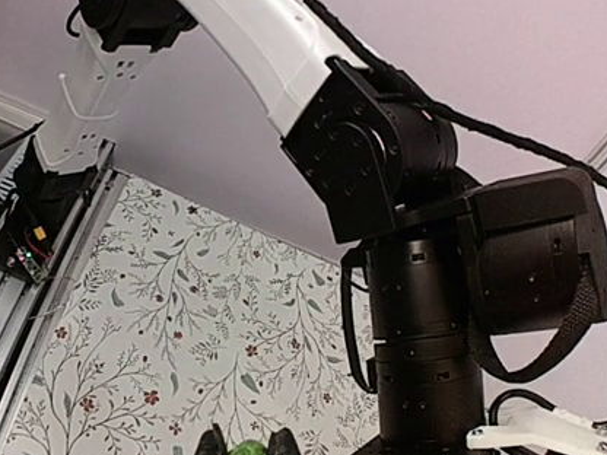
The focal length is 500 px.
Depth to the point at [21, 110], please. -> 27.5 inches.
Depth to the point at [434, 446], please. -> 8.6 inches.
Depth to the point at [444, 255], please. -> 9.1 inches.
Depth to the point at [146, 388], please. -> 21.1 inches.
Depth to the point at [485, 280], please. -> 8.1 inches.
